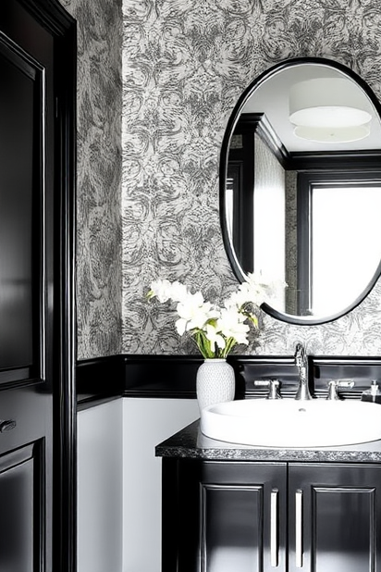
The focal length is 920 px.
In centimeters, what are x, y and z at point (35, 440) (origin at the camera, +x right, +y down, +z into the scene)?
(-44, 44, 266)

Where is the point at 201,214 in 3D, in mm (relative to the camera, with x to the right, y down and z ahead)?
(43, -254, 3382)

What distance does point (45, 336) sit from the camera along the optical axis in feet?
9.08

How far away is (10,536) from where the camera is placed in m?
2.46

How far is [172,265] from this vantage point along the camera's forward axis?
11.2ft

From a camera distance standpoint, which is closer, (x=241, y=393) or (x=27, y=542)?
(x=27, y=542)

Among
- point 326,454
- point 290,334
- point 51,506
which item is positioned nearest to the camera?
point 326,454

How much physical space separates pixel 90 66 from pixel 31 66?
44cm

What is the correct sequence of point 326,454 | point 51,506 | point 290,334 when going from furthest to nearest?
point 290,334 > point 51,506 > point 326,454

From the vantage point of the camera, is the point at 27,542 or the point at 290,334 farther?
the point at 290,334

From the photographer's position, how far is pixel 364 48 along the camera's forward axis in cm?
330

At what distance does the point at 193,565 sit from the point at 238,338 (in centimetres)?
81

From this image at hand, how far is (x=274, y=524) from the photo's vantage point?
2326 millimetres

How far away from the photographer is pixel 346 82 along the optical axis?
327 centimetres

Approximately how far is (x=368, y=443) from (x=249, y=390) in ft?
3.00

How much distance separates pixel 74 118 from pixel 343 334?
45.4 inches

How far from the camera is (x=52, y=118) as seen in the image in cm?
283

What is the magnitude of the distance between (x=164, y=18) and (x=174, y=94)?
0.89 ft

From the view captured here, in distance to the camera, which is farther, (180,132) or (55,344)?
(180,132)

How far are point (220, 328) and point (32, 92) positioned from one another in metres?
0.88

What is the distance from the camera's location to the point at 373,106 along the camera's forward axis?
10.7 ft

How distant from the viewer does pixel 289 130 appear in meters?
3.29

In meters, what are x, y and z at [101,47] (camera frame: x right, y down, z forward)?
(-0.29, -0.79, 3.24)
